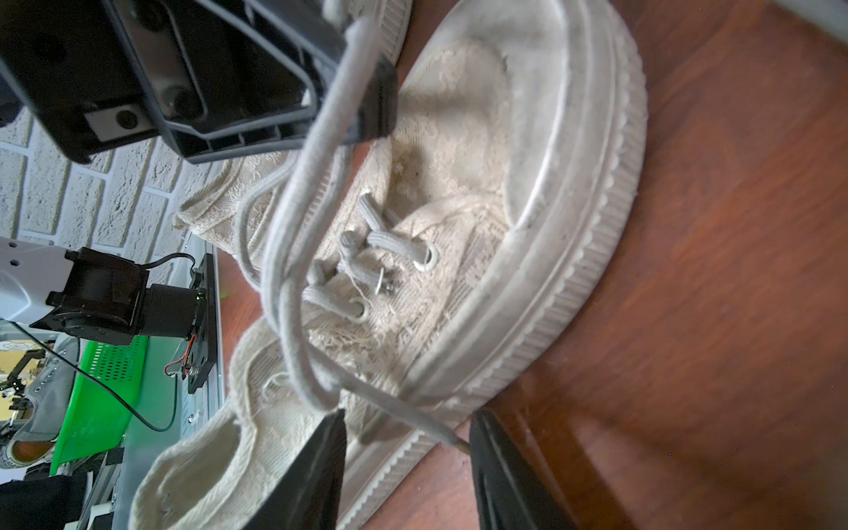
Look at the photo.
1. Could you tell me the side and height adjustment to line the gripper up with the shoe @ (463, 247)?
About 1.4 centimeters to the right and 5.4 centimeters up.
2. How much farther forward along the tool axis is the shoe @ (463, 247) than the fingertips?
Around 1.3 centimeters to go.
